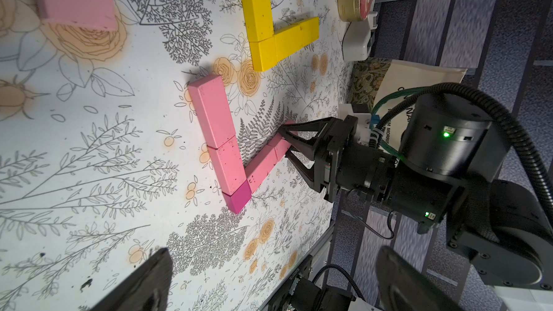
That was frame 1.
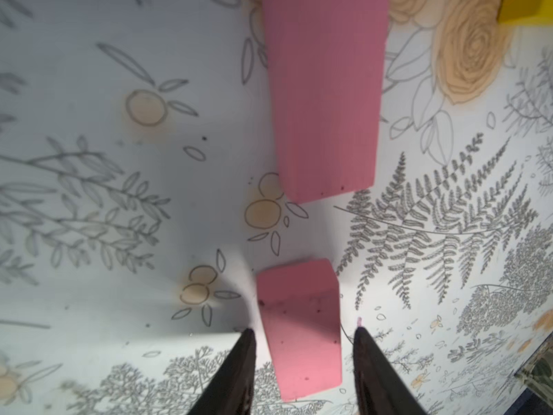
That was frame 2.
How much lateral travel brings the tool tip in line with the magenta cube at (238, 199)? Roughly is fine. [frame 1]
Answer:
About 4 cm left.
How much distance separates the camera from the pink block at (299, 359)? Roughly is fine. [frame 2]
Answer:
The pink block at (299, 359) sits about 9 cm away.
